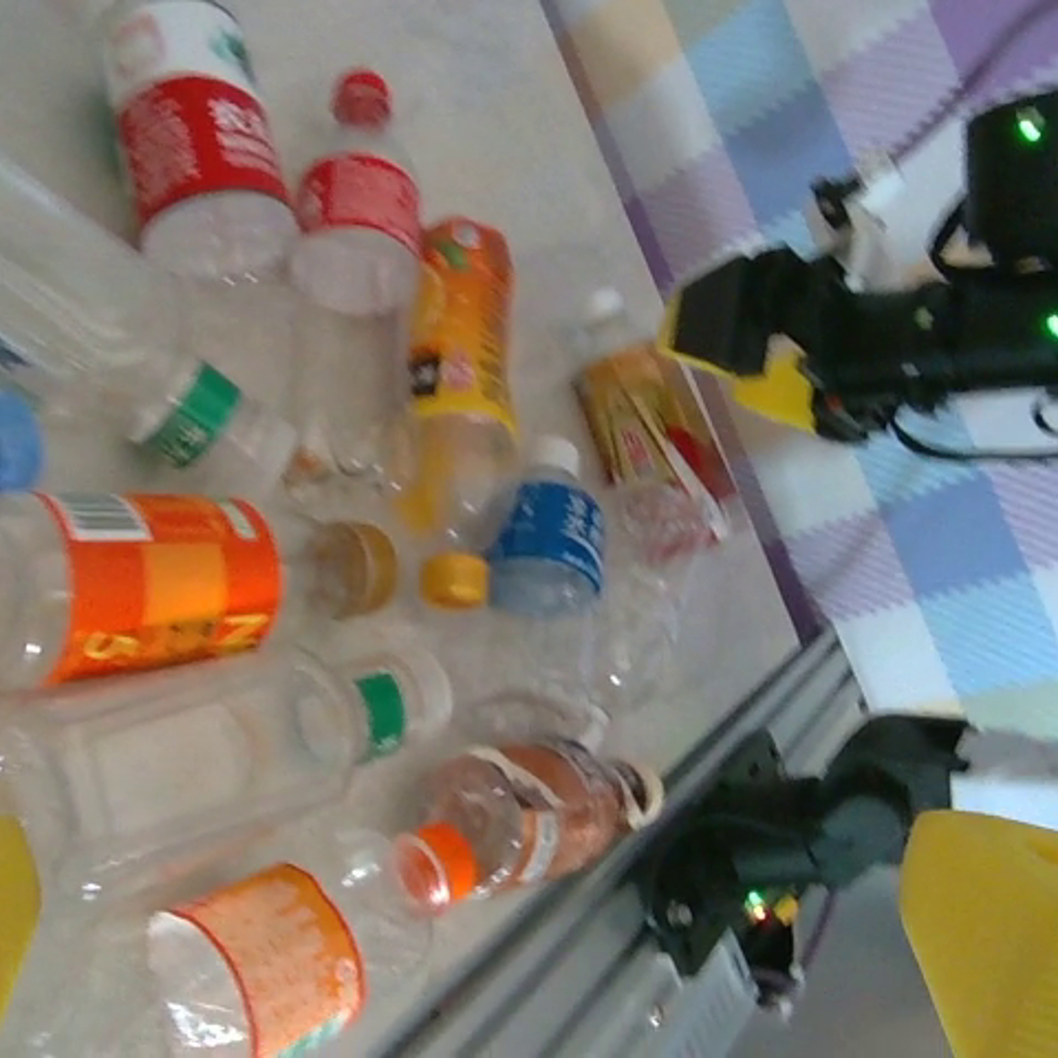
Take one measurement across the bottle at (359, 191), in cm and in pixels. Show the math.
True size: about 5.6 cm
Edge pixels: (299, 187), (417, 196)
Size in the image = sqrt((417 - 299)^2 + (196 - 187)^2) = 118 px
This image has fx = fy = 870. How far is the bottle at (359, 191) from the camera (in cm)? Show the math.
Distance = focal length * true size / size in the image = 870 * 5.6 / 118 = 41.3 cm
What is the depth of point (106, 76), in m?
0.348
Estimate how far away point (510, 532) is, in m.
0.421
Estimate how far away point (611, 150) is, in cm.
82.7
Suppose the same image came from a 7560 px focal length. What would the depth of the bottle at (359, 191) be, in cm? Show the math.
Distance = focal length * true size / size in the image = 7560 * 5.6 / 118 = 358.8 cm
